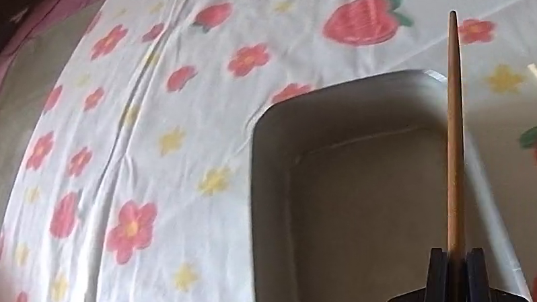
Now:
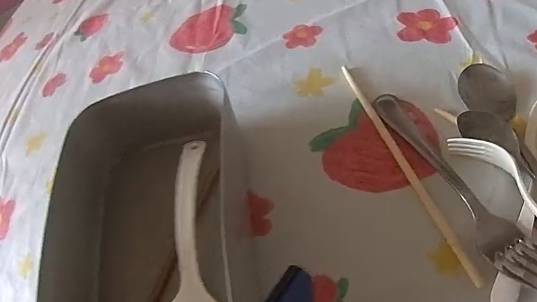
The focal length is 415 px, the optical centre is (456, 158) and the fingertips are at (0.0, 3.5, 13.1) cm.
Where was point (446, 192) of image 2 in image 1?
out of view
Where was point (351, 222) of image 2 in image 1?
out of view
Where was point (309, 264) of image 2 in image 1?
out of view
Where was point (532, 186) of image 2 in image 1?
out of view
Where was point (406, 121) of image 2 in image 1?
out of view
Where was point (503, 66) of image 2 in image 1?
out of view
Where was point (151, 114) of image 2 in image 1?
[349, 112]
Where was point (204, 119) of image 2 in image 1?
[411, 115]
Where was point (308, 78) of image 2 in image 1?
[497, 74]
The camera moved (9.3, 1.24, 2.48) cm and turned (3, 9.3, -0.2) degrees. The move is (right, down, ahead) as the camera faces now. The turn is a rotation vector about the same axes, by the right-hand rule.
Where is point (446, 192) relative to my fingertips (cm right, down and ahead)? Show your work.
In image 1: out of view, so can't triangulate
Estimated depth ≈ 25.0 cm
Right of the camera = (x - centre x) * depth / focal length = (446 - 456) * 25.0 / 415 = -0.6 cm
Down from the camera = (y - centre y) * depth / focal length = (192 - 158) * 25.0 / 415 = 2.0 cm
From the fingertips = (right, down, depth) - fingertips = (-0.6, 2.0, 25.0) - (0.0, 3.5, 13.1) = (-0.6, -1.5, 11.9) cm
Would the fingertips close on that exact spot? no
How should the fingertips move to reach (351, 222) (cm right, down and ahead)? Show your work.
In image 1: out of view, so can't triangulate
Estimated depth ≈ 23.0 cm
Right of the camera ≈ -6.0 cm
Down from the camera ≈ 3.7 cm
From the fingertips = (right, down, depth) - fingertips = (-6.0, 3.7, 23.0) - (0.0, 3.5, 13.1) = (-6.0, 0.2, 9.9) cm
Would the fingertips close on that exact spot? no
